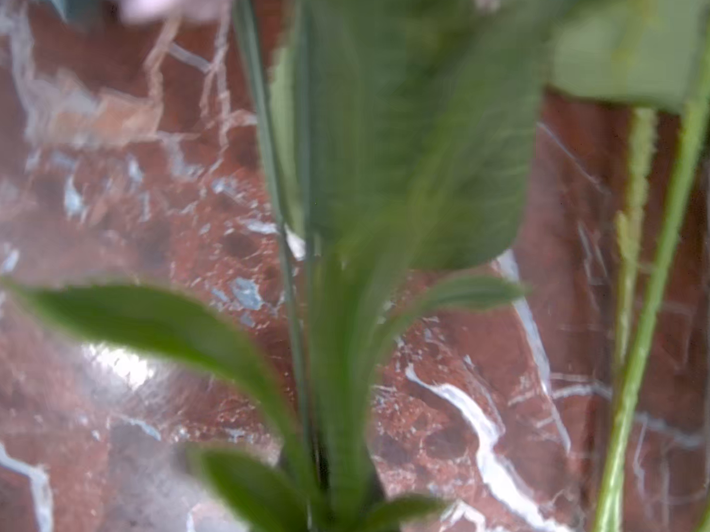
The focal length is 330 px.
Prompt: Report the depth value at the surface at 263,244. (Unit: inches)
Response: 4.1

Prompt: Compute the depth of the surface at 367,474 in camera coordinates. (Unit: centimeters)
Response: 7.7

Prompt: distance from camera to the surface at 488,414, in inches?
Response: 5.1

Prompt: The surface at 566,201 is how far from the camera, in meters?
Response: 0.132

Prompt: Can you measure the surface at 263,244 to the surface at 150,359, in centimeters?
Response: 4.8

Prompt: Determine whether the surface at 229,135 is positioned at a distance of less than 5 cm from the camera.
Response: No

